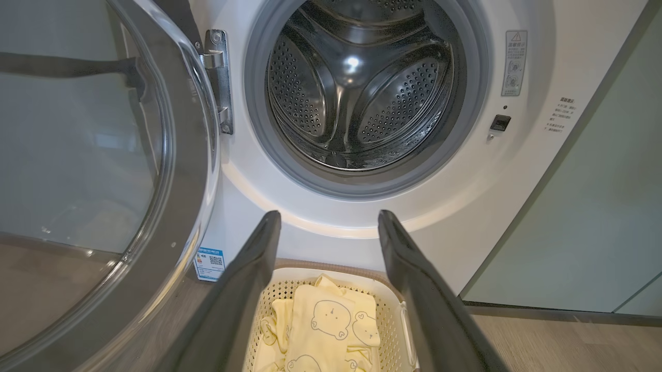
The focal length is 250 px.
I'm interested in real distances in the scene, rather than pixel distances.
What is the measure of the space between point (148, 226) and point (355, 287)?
1.269ft

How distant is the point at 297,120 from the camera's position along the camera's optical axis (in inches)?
14.81

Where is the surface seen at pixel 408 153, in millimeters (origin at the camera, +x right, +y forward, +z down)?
(124, 391, -42)

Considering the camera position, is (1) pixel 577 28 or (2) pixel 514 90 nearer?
(1) pixel 577 28

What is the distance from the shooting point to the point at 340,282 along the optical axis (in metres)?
0.516

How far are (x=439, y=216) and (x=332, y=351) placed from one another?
0.289m

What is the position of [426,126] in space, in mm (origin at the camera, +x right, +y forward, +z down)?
(143, 367, -79)

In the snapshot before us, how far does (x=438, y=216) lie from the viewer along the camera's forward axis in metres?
0.431

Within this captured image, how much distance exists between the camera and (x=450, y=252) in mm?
472

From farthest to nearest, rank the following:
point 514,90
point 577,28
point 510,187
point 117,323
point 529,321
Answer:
point 529,321
point 510,187
point 514,90
point 577,28
point 117,323

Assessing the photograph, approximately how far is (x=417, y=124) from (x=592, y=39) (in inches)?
8.52

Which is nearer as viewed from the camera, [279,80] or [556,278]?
[279,80]

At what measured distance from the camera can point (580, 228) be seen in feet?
1.388

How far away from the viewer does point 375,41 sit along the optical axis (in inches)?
12.52

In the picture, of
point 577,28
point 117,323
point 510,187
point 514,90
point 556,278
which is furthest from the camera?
point 556,278

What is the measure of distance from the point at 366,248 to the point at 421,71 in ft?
1.041

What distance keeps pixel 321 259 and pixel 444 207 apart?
9.85 inches

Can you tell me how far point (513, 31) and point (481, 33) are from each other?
3.8 centimetres

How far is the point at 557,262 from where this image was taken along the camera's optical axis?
472 millimetres

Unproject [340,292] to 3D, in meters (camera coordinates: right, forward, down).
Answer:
(0.023, 0.499, 0.222)

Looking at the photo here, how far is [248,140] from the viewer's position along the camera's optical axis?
0.390 meters

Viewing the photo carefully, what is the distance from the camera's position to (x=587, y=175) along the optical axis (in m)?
0.365

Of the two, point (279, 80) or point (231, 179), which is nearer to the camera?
point (279, 80)
